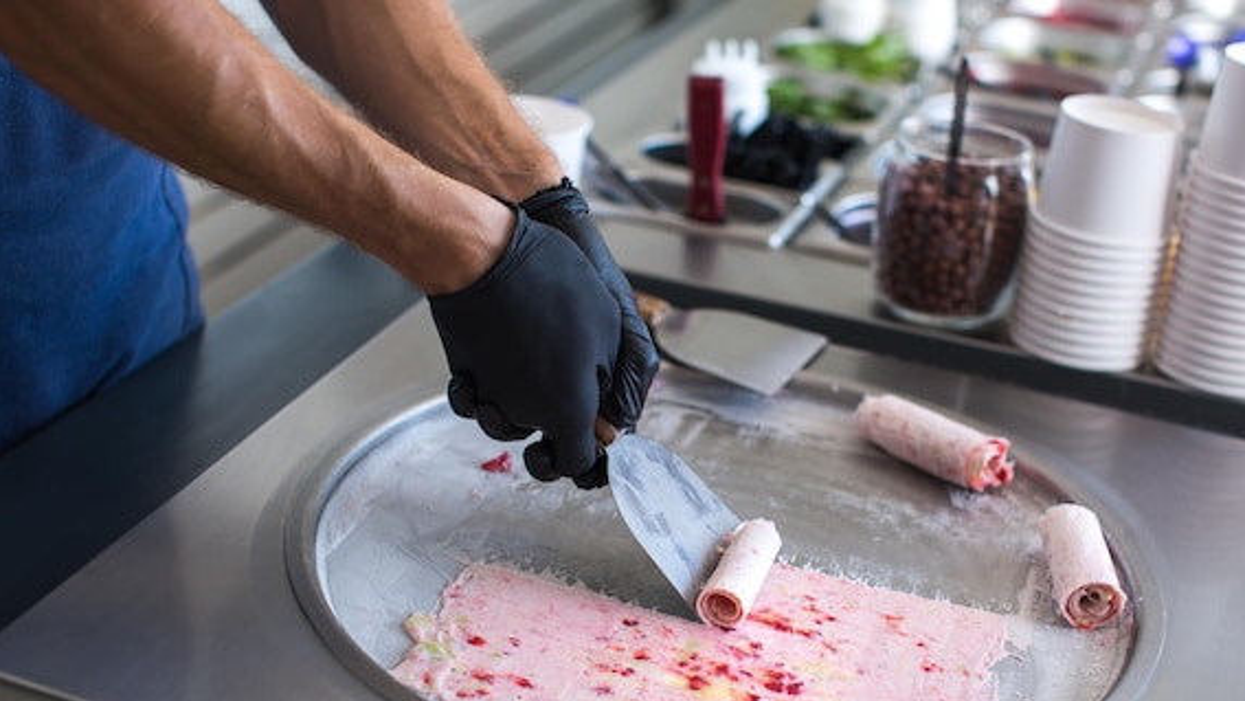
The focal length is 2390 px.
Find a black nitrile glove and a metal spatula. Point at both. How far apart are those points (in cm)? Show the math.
Black nitrile glove: at (536, 352), depth ≈ 120.1 cm
Metal spatula: at (666, 508), depth ≈ 127.1 cm
Difference in the image plane ≈ 10.3 cm
Depth difference = 127.1 - 120.1 = 7.0 cm
Distance = √(difference in the image plane² + depth difference²) = √(10.3² + 7.0²) = 12.5 cm
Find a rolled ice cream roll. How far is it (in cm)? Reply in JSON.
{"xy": [936, 442], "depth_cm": 135.5}
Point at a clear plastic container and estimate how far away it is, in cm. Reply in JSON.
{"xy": [951, 223], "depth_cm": 148.7}
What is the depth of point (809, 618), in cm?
124.0
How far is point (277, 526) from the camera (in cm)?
125.6
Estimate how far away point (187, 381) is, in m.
1.40
